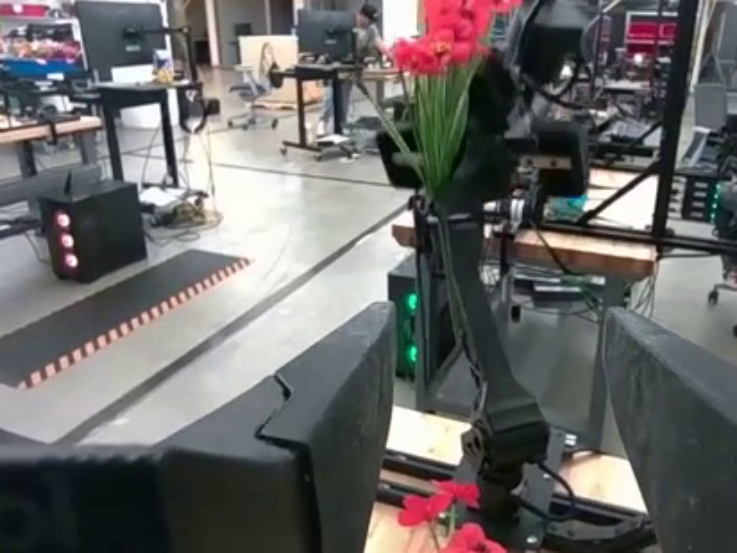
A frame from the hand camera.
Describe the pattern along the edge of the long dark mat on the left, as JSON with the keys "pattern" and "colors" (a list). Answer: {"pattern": "stripes", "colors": ["red-orange", "white"]}
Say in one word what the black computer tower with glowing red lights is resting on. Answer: Floor
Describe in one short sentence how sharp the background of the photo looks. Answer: The background looks somewhat soft and lacks fine detail.
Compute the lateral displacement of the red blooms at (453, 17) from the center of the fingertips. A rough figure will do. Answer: left by 13 millimetres
